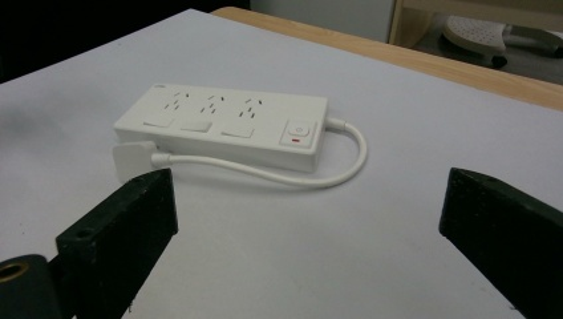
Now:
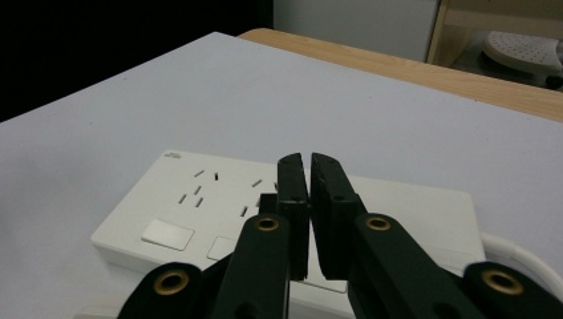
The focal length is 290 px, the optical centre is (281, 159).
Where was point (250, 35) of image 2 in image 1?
[220, 12]
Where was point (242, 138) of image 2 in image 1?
[206, 81]
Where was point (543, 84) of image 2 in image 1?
[489, 63]
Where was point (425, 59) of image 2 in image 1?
[387, 38]
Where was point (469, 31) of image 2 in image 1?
[431, 14]
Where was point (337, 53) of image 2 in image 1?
[286, 27]
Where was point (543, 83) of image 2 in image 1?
[490, 62]
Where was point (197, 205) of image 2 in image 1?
[175, 108]
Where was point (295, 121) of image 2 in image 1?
[243, 70]
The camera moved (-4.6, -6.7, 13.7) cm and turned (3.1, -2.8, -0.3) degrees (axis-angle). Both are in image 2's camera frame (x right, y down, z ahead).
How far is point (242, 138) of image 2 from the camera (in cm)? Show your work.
Match in image 1: (206, 81)
Lens distortion: small
Corrected for the turn = (206, 81) rotated by (-3.1, 2.8, 0.3) degrees = (222, 98)
Shift in y = 98 - 138 = -40 px
Pixels from centre = 98 - 159 = -61 px
Depth = (focal length * move down - pixels from centre * move ahead) / shift = (290 * (-6.7) - (-61) * 13.7) / (-40) = (-1943 - (-835.7)) / (-40) = -1107.3 / (-40) = 27.7 cm
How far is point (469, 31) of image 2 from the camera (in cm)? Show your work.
Match in image 1: (431, 14)
Lens distortion: small
Corrected for the turn = (431, 14) rotated by (-3.1, 2.8, 0.3) degrees = (446, 30)
Shift in x = 446 - 469 = -23 px
Pixels from centre = 446 - 281 = 165 px
Depth = (focal length * move right - pixels from centre * move ahead) / shift = (290 * (-4.6) - 165 * 13.7) / (-23) = (-1334 - 2260.5) / (-23) = -3594.5 / (-23) = 156.3 cm
